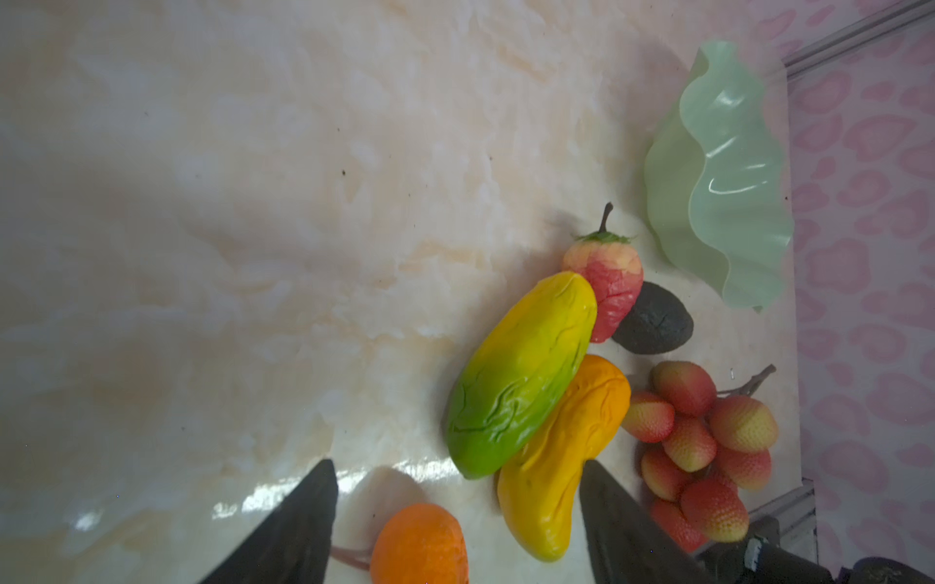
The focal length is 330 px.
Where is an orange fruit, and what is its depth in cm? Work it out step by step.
Position in the image: (420, 552)
Opposite edges: (376, 543), (464, 543)
Size in pixels = 464 - 376 = 88 px
Physical size ≈ 3.9 cm
Distance = focal length × physical size / size in pixels = 330 × 3.9 / 88 = 14.6 cm
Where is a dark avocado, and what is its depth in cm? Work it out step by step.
Position in the image: (657, 327)
Opposite edges: (641, 354), (675, 296)
Size in pixels = √((675 - 641)² + (354 - 296)²) = 67 px
Physical size ≈ 4.9 cm
Distance = focal length × physical size / size in pixels = 330 × 4.9 / 67 = 24.1 cm
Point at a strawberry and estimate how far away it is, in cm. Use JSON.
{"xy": [602, 256], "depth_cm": 20.8}
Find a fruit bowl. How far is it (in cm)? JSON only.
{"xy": [719, 213], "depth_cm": 37.0}
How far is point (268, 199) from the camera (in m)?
0.15
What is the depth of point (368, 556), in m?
0.16
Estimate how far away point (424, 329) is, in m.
0.18
